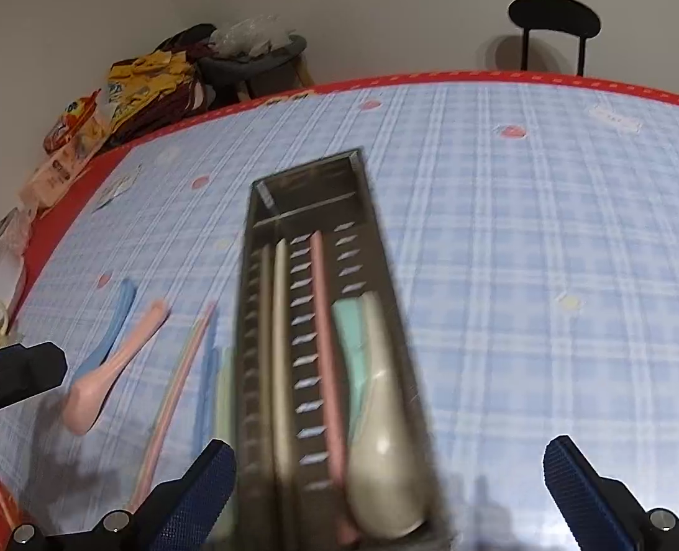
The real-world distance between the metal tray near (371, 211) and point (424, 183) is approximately 93 millimeters.
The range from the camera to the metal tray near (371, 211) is 247 millimeters.
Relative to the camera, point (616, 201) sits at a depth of 247 millimeters.
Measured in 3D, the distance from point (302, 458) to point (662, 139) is 457 millimeters.
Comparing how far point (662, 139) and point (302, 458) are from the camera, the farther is point (662, 139).
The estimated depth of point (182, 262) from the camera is 347 millimeters.
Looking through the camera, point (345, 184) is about 324 millimeters away.
